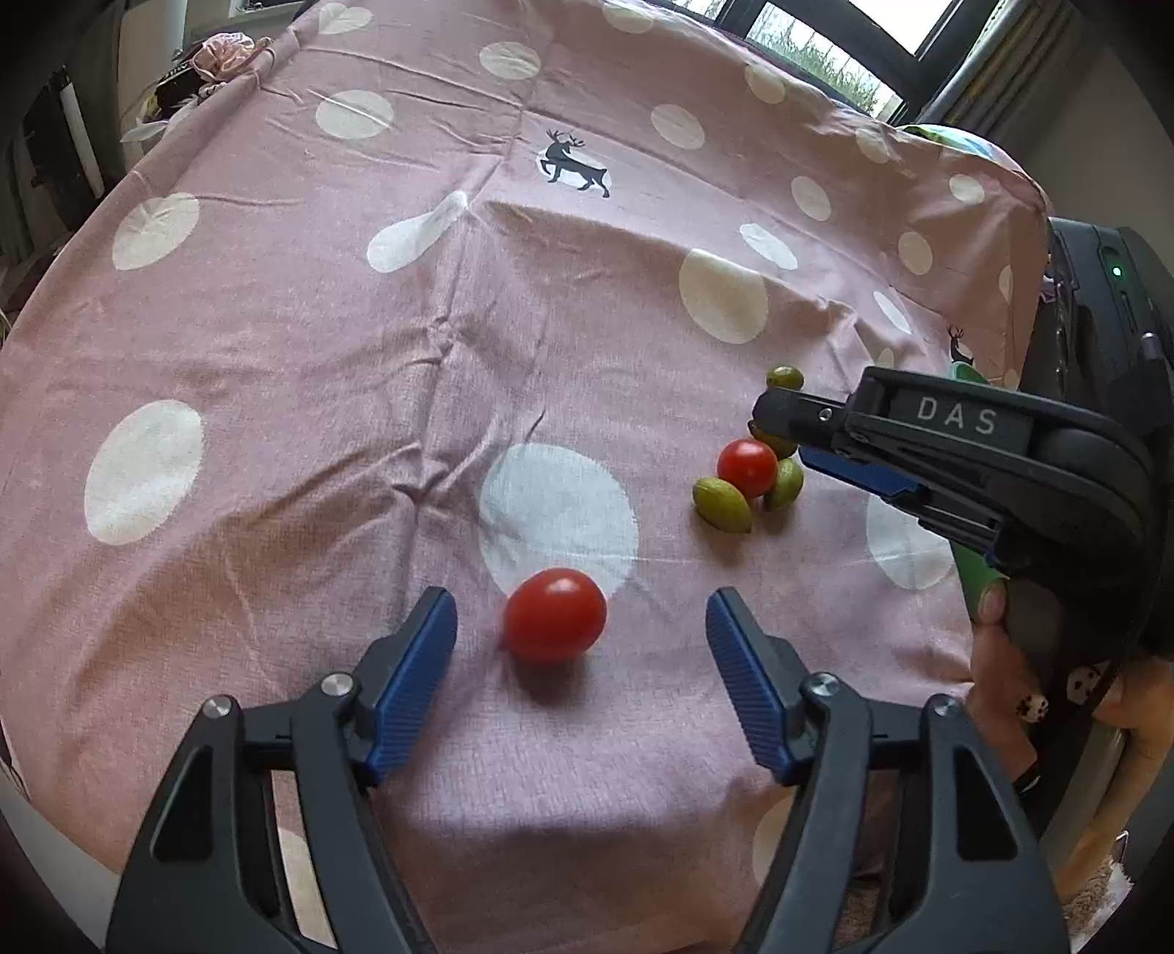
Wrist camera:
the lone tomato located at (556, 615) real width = 0.034 m
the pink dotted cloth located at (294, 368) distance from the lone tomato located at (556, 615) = 0.151 m
